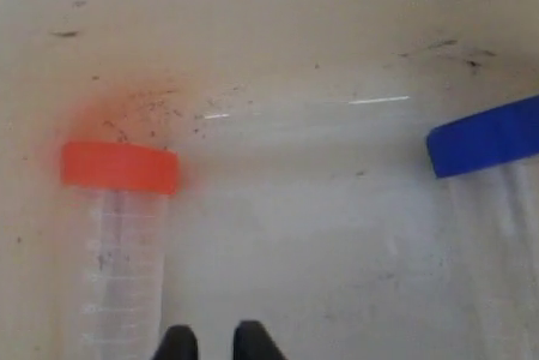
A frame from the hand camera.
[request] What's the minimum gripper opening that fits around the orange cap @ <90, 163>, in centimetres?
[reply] 1.3 cm
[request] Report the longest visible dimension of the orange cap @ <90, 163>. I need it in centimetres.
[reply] 3.4 cm
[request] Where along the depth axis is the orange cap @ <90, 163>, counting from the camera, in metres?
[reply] 0.166 m
